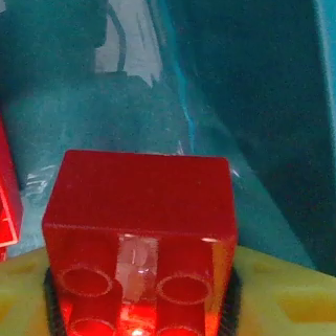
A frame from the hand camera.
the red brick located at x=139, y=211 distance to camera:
2.8 in
